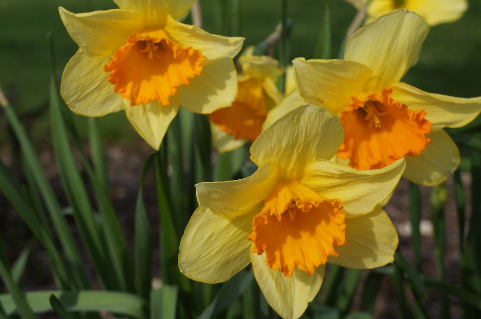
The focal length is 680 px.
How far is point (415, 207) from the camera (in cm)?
33.3
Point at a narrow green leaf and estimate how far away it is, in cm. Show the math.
Pixel: (143, 238)
Opposite edges: (143, 297), (150, 154)
Apparent size = √((150 - 143)² + (297 - 154)²) = 143 px
Physical size ≈ 6.3 cm
Distance from the camera = focal length × physical size / apparent size = 680 × 6.3 / 143 = 30.0 cm
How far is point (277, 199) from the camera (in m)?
0.259
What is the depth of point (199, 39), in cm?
28.1
